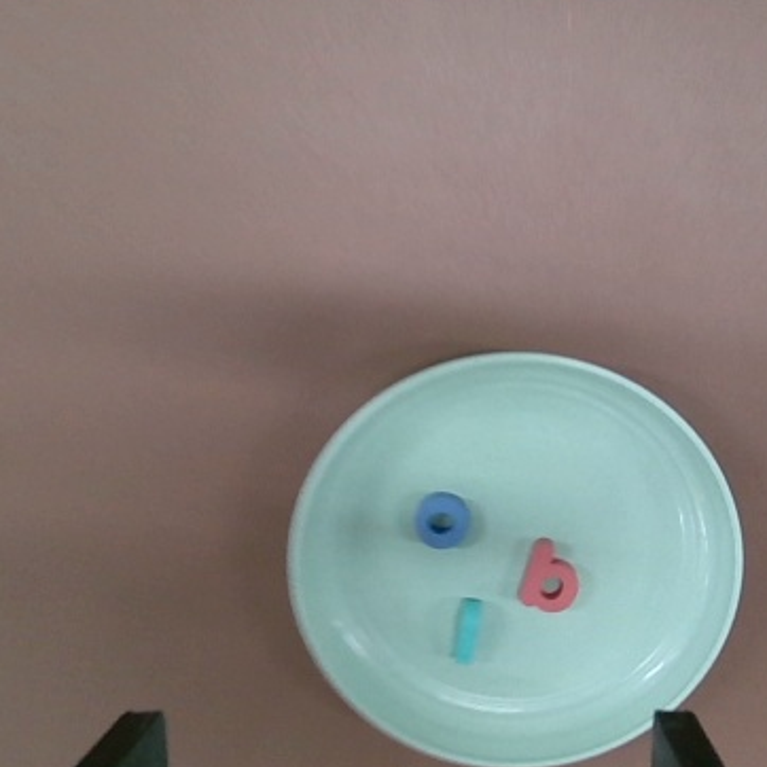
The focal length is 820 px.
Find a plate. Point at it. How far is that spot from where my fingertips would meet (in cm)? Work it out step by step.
Where the fingertips would meet: at (412, 728), depth: about 16.4 cm
Plate: at (558, 452), depth: about 36.2 cm
Forward = object depth - fingertip depth = 36.2 - 16.4 = 19.8 cm
Right of the fingertips: about 5.2 cm
Down from the fingertips: about -4.7 cm
Total distance = sqrt(forward^2 + right^2 + down^2) = sqrt(19.8^2 + 5.2^2 + (-4.7)^2) = 21.0 cm
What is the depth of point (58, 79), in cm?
33.3
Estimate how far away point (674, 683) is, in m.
0.371
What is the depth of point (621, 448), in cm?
36.0
